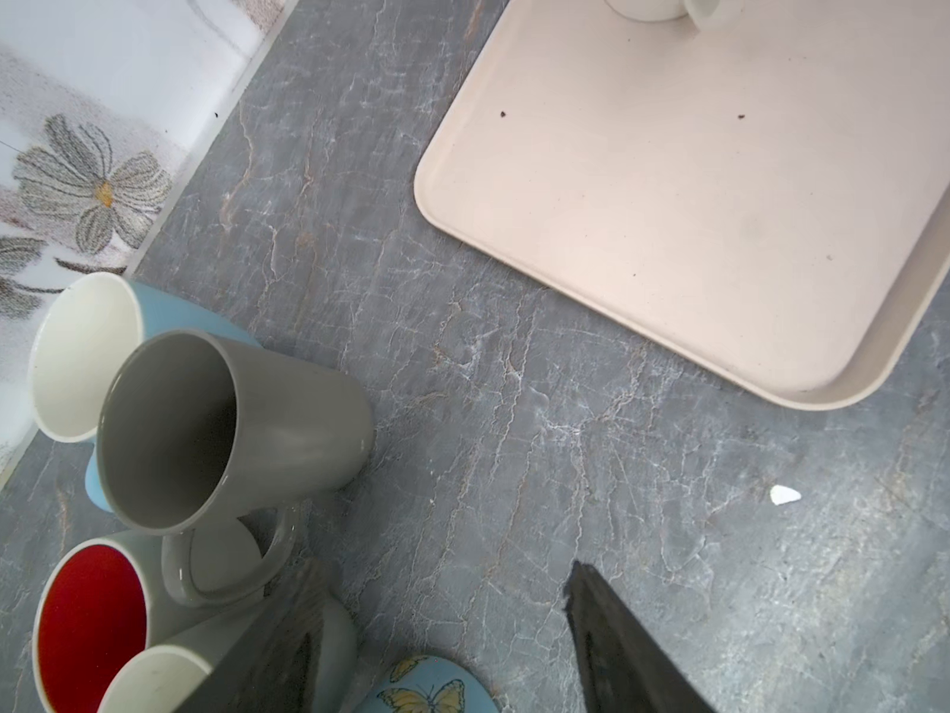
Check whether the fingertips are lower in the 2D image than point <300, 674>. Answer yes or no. No.
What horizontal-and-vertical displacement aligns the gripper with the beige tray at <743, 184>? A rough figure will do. 16 centimetres to the right and 7 centimetres up.
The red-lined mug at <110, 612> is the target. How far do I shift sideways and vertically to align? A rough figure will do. 20 centimetres to the left and 14 centimetres down.
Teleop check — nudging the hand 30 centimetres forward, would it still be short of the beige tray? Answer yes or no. No.
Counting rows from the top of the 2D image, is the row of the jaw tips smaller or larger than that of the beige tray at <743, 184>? Larger.
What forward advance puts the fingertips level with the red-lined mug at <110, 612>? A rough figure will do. 9 centimetres.
